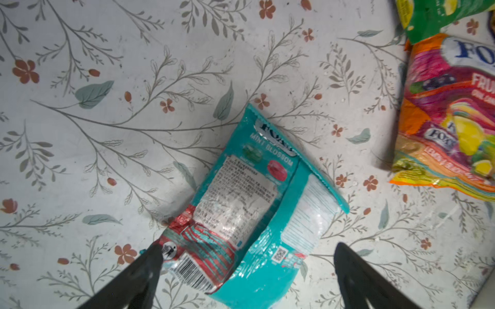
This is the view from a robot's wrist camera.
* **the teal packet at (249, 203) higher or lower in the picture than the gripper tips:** higher
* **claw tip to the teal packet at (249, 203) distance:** 5.2 cm
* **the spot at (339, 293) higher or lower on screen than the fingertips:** lower
